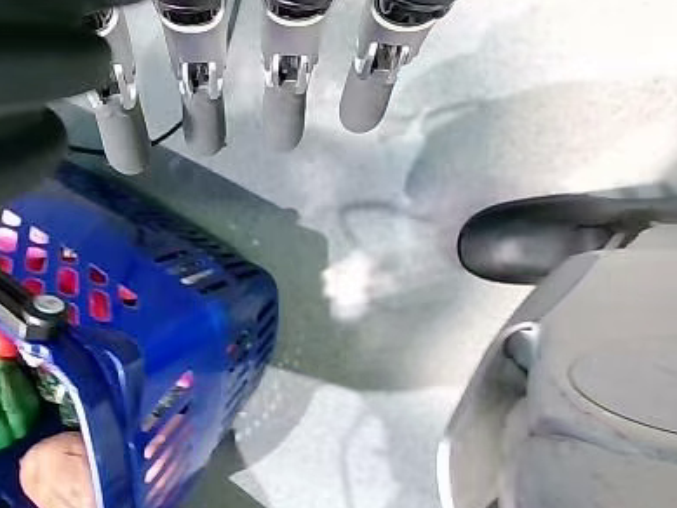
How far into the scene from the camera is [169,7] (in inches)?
5.05

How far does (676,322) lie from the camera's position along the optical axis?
19.7 cm

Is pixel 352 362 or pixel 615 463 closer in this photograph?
pixel 615 463

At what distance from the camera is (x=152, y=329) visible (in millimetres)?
315

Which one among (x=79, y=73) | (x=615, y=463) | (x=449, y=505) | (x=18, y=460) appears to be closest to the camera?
(x=79, y=73)

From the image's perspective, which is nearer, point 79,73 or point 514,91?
point 79,73

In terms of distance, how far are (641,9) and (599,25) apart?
2.8cm

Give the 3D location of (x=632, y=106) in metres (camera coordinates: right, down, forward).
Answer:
(0.227, -0.116, 0.501)

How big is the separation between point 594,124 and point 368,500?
43.1 cm

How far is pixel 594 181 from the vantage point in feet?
1.696

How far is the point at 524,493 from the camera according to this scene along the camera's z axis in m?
0.146

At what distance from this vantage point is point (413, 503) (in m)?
0.612

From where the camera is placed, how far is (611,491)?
4.99 inches

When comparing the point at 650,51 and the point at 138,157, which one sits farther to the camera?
the point at 650,51

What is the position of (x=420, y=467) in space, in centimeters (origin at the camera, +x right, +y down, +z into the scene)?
(8.3, 22.5, 60.3)

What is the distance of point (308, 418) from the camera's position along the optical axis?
2.029 ft

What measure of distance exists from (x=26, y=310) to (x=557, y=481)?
20.0cm

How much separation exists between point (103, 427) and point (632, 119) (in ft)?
1.534

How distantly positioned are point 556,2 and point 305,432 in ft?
1.540

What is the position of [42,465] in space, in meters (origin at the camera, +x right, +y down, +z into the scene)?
(-0.244, 0.176, 0.421)

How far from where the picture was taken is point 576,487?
5.24 inches

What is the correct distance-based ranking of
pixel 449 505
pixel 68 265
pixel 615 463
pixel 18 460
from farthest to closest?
pixel 18 460, pixel 68 265, pixel 449 505, pixel 615 463

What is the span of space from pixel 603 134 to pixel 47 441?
52.8cm
